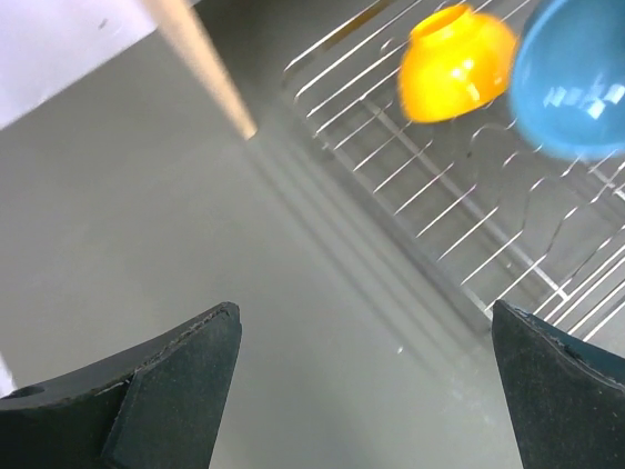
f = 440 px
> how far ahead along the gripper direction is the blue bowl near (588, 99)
17 cm
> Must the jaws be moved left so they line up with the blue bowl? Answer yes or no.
no
